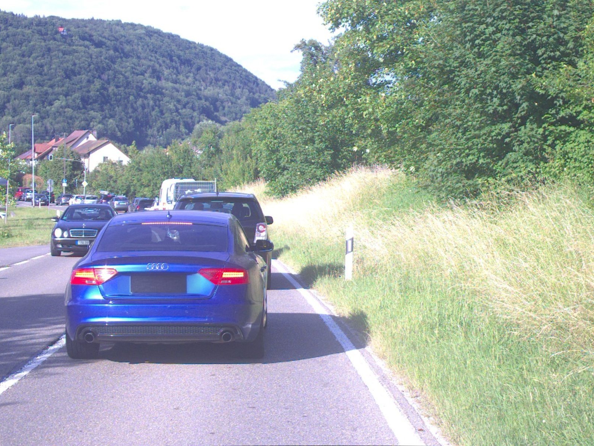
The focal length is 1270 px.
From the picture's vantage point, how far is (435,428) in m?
8.50

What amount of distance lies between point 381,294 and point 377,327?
11.4 feet

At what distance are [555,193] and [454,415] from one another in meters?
16.3

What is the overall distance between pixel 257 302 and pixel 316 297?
8.46 m

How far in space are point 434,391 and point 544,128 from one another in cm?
1908

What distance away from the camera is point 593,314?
1122cm

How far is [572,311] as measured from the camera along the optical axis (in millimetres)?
11719

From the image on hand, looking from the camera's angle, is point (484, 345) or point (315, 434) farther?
point (484, 345)

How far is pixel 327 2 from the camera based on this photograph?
34.5m

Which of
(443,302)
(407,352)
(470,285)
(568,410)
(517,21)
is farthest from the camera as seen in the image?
(517,21)

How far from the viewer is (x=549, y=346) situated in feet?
38.4

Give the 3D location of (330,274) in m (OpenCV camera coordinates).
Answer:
(0.60, 0.91, 22.60)

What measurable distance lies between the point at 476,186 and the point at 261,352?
61.3 feet

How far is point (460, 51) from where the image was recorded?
97.1 ft

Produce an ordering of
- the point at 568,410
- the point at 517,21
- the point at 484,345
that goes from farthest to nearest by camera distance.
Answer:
the point at 517,21 → the point at 484,345 → the point at 568,410

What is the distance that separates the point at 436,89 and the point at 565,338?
64.3 feet

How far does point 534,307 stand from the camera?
1296 centimetres

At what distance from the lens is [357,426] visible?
8.52 metres

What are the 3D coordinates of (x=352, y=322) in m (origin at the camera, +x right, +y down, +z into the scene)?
(0.68, 1.22, 15.72)

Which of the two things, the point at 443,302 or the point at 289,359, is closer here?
the point at 289,359

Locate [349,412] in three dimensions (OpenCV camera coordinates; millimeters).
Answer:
(375, 1333, 9011)

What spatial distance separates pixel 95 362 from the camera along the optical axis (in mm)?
11738

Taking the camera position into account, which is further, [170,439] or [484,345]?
[484,345]
